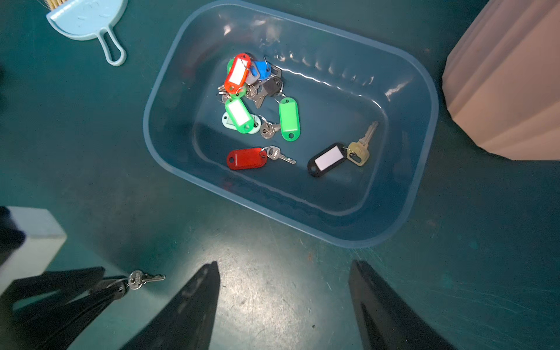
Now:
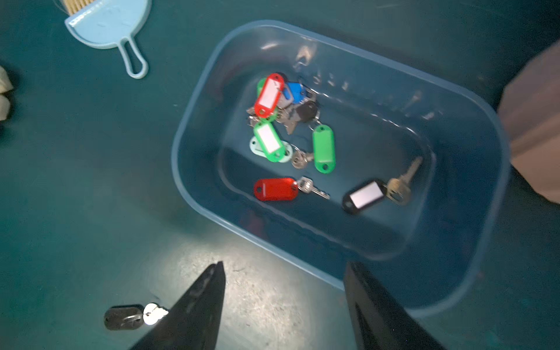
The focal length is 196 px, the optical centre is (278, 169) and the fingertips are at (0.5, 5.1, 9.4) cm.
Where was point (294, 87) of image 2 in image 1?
[260, 65]
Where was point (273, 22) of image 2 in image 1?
[233, 1]
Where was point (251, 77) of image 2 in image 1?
[221, 58]
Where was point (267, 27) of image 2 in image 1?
[228, 6]
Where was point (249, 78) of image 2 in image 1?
[219, 59]
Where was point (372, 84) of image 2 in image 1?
[331, 56]
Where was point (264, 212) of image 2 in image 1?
[236, 179]
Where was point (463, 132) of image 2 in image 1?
[406, 93]
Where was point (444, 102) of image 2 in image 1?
[388, 67]
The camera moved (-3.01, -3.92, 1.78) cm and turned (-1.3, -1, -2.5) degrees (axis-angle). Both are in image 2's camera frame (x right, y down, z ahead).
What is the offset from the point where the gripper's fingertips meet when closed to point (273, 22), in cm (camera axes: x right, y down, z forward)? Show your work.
Same point in image 1: (233, 1)
Lens distortion: small
Without the rotation = (233, 1) rotated by (1.3, 1, 2.5) degrees = (243, -8)
Shift in x = 243 - 273 = -30 px
Pixels from centre = 243 - 278 = -35 px
Depth = (focal length · move right - pixels from centre · move ahead) / shift = (196 · (-3.01) - (-35) · 1.78) / (-30) = (-589.96 - (-62.3)) / (-30) = -527.66 / (-30) = 17.6 cm
Right of the camera ≈ -0.5 cm
Down from the camera ≈ -12.3 cm
Offset = (right, down, depth) - fingertips = (-0.5, -12.3, 17.6) - (0.5, 5.1, 9.4) = (-1.0, -17.4, 8.2) cm
Between the fingers? no
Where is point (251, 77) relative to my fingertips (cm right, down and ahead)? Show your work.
Same point in image 1: (221, 58)
Lens distortion: small, but non-square pixels can throw off triangulation
Depth by eye ≈ 23.0 cm
Right of the camera ≈ -3.2 cm
Down from the camera ≈ -10.1 cm
Offset = (right, down, depth) - fingertips = (-3.2, -10.1, 23.0) - (0.5, 5.1, 9.4) = (-3.7, -15.2, 13.6) cm
Between the fingers? no
